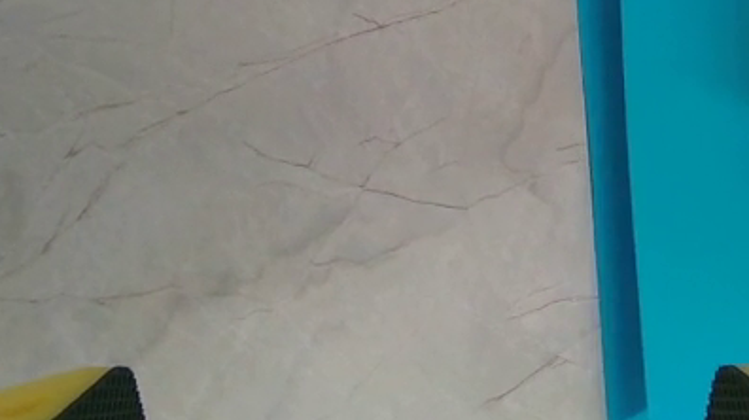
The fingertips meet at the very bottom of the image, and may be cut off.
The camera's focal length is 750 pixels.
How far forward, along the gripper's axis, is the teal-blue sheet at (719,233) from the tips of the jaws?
11.6 cm
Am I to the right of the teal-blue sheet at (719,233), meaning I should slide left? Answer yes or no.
no
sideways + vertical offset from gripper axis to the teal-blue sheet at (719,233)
right 9.0 cm, then down 5.4 cm
